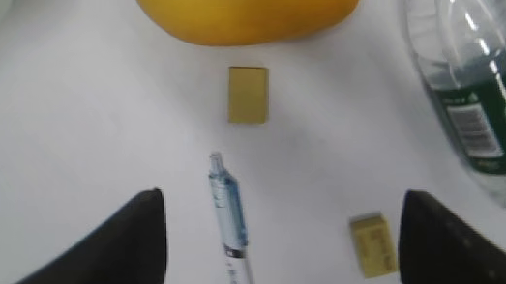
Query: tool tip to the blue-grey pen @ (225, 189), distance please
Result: 16.5 cm
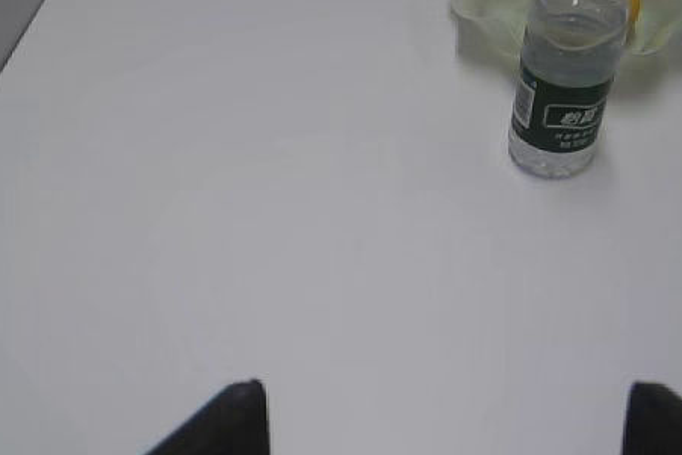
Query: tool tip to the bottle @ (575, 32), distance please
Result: 34.5 cm
